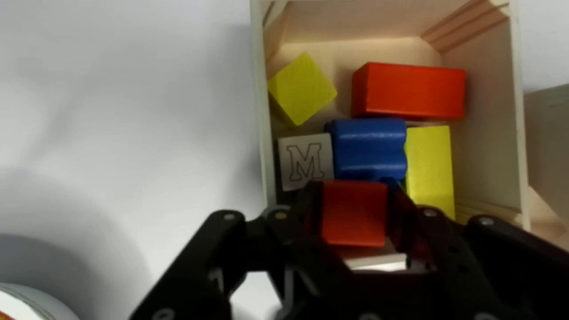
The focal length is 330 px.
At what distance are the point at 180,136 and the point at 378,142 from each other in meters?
0.121

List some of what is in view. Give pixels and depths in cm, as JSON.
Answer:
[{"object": "orange cube", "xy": [354, 213], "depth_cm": 15.5}, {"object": "yellow diamond-topped block", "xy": [302, 89], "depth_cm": 19.0}, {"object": "blue block", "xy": [369, 149], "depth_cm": 18.6}, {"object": "red-orange oblong block", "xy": [409, 91], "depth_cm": 19.0}]

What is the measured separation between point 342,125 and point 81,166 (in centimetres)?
16.0

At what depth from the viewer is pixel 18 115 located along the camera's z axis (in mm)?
196

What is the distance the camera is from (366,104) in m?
0.189

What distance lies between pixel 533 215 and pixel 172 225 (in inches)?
8.34

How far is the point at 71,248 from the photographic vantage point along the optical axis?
0.200 metres

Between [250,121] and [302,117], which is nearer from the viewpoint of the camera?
[302,117]

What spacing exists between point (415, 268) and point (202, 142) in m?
0.147

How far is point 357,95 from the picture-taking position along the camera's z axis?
0.203 m

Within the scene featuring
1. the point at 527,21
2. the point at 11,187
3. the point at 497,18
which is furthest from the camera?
the point at 527,21

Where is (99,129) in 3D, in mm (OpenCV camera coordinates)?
(-115, -20, 201)

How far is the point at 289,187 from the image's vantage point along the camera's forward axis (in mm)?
186

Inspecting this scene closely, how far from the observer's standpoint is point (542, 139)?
172 millimetres

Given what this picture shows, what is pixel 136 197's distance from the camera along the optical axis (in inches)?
8.03

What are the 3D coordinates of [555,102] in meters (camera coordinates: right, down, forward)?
(0.138, -0.030, 0.167)

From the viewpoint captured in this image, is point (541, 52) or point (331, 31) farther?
point (541, 52)

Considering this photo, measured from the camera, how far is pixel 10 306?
0.460ft
